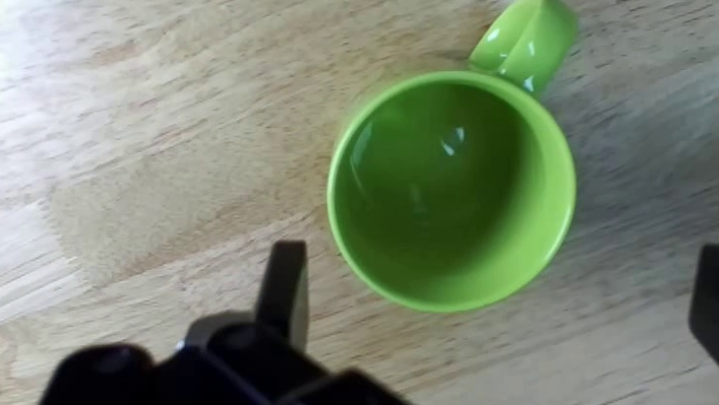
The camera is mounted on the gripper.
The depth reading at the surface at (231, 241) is 35 centimeters.
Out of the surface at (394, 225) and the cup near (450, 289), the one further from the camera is the surface at (394, 225).
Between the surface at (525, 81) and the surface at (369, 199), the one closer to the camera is the surface at (525, 81).
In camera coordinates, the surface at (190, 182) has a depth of 34 centimeters.
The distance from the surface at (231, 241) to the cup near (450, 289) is 13 centimeters.
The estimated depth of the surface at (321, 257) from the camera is 35 centimeters.
